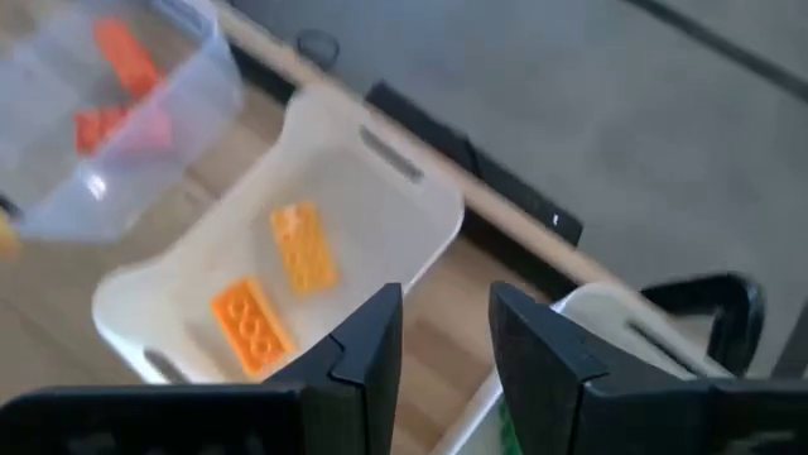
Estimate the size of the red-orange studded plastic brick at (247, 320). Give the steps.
True span ≈ 6.1 cm
Endpoints: (228, 288), (273, 363)
Apparent span = sqrt((273 - 228)^2 + (363 - 288)^2) = 87 px
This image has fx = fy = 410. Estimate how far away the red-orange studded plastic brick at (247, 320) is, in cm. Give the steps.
Depth = focal length * true span / apparent span = 410 * 6.1 / 87 = 28.7 cm
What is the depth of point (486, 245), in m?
0.324
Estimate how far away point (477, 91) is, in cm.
124.4
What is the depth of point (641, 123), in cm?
123.3
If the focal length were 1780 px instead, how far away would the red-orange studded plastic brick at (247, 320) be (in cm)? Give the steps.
Depth = focal length * true span / apparent span = 1780 * 6.1 / 87 = 124.8 cm
